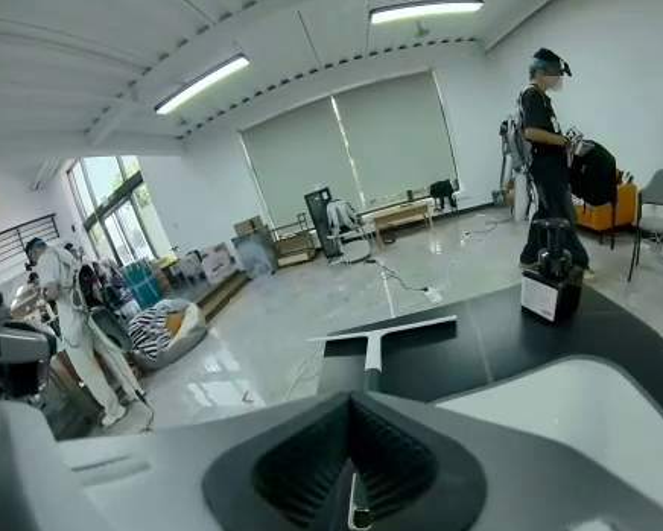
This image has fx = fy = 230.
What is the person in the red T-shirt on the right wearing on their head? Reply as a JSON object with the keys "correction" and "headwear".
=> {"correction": "The person on the right is wearing a black T-shirt, not a red one.", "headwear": "a dark cap"}
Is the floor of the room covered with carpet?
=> No, the floor is smooth and shiny.
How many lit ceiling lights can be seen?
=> Two lit ceiling lights can be seen.
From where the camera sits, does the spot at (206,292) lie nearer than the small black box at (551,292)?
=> No
